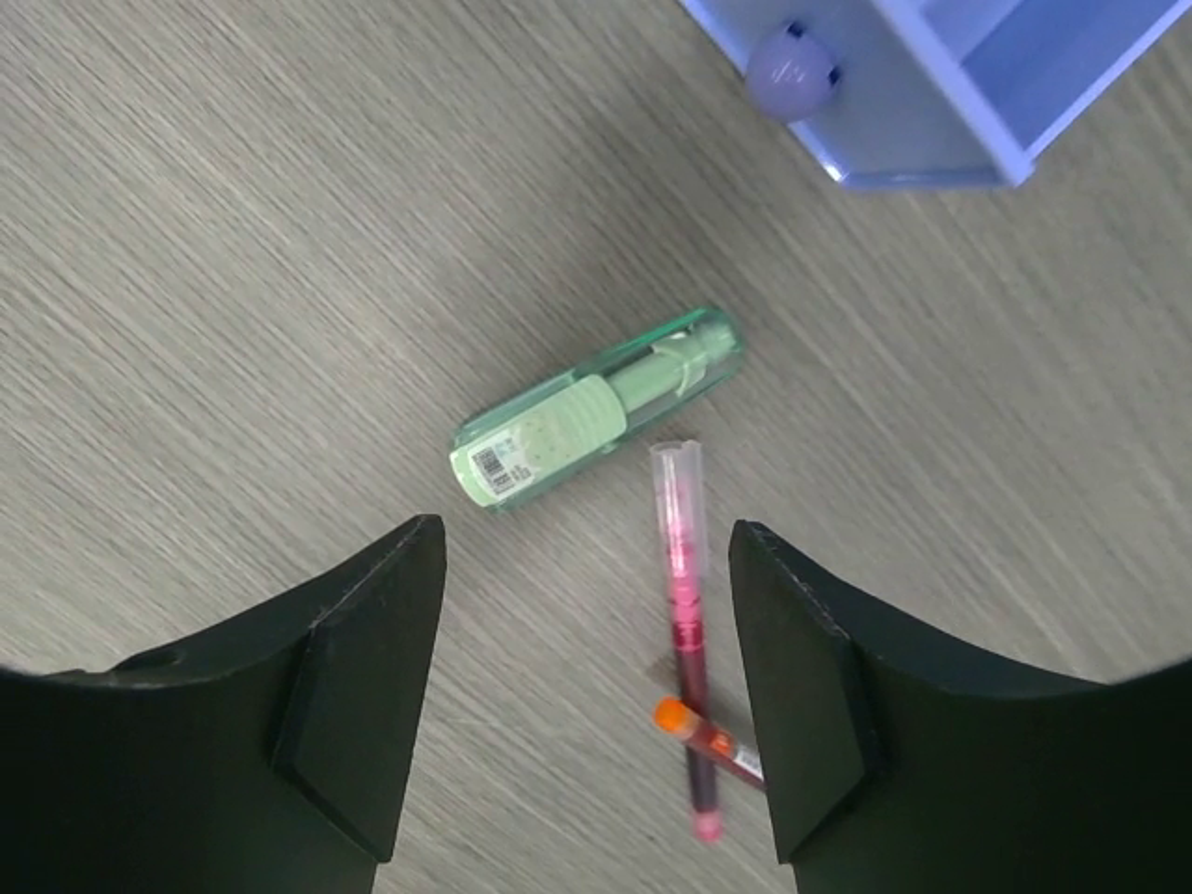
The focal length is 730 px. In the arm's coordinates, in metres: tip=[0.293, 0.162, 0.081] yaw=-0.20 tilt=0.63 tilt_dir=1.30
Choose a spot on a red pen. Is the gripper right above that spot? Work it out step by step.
Red pen: at (677, 460)
Where the gripper would land: (578, 464)
Error right in the picture: about 0.028 m
Error up in the picture: about -0.001 m
Picture right, in the arm's axes = (cos(yaw), sin(yaw)) = (cos(-0.20), sin(-0.20)) = (0.980, -0.199)
Picture up, in the arm's axes = (-sin(yaw), cos(yaw)) = (0.199, 0.980)
Move = error right * picture right + error up * picture up = 0.028 * (0.980, -0.199) + (-0.001) * (0.199, 0.980) = (0.027, -0.007) m
New position = tip + move = (0.293, 0.162) + (0.027, -0.007) = (0.320, 0.155) m
Length of the move = sqrt(0.027^2 + (-0.007)^2) = 0.028 m
Lined up (within 0.02 m)? 0.028 >= 0.02, so no
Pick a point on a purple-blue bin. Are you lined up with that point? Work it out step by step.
Purple-blue bin: at (954, 92)
Where the gripper would land: (578, 464)
Error right in the picture: about 0.060 m
Error up in the picture: about 0.083 m
Picture right, in the arm's axes = (cos(yaw), sin(yaw)) = (cos(-0.20), sin(-0.20)) = (0.980, -0.199)
Picture up, in the arm's axes = (-sin(yaw), cos(yaw)) = (0.199, 0.980)
Move = error right * picture right + error up * picture up = 0.060 * (0.980, -0.199) + 0.083 * (0.199, 0.980) = (0.075, 0.069) m
New position = tip + move = (0.293, 0.162) + (0.075, 0.069) = (0.368, 0.231) m
Length of the move = sqrt(0.075^2 + 0.069^2) = 0.102 m
Lined up (within 0.02 m)? 0.102 >= 0.02, so no
